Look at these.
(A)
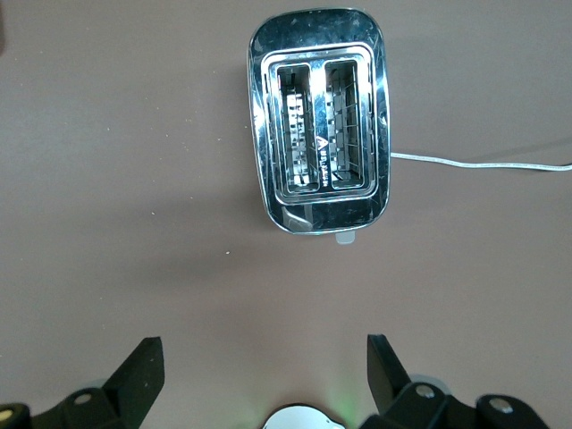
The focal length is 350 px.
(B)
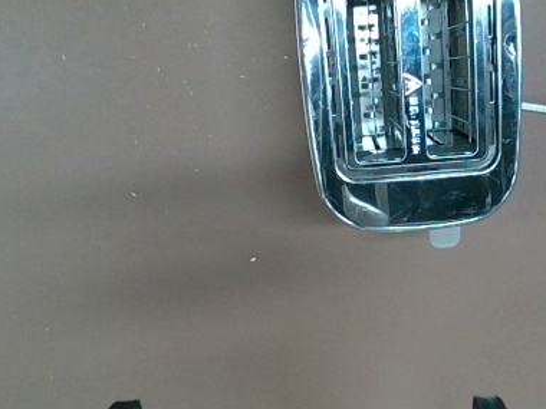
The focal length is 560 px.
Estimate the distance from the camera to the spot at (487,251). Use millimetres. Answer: 580 mm.
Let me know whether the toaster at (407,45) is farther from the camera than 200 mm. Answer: Yes.
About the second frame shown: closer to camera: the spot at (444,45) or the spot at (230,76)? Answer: The spot at (444,45).
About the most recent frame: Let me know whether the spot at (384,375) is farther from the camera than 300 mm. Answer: Yes.
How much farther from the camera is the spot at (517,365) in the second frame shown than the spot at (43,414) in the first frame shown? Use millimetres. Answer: 498 mm.
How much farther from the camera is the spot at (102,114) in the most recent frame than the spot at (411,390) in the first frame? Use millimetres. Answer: 493 mm.
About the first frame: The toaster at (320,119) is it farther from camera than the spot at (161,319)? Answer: No.
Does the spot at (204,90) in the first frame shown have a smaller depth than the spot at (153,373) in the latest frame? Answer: Yes.
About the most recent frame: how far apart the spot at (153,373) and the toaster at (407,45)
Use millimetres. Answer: 480 mm.
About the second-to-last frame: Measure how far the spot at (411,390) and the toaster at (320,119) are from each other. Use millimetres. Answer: 319 mm.
